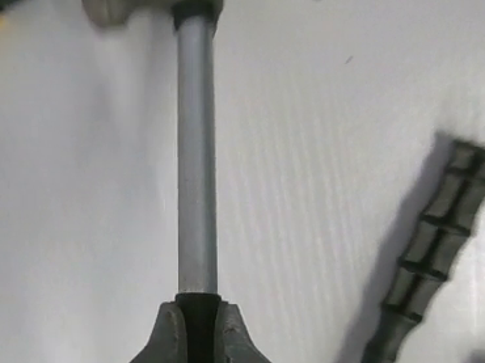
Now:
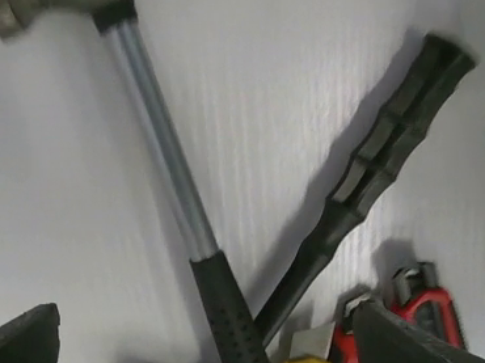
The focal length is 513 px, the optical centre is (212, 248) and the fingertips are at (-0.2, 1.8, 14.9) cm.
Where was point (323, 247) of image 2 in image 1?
[384, 351]
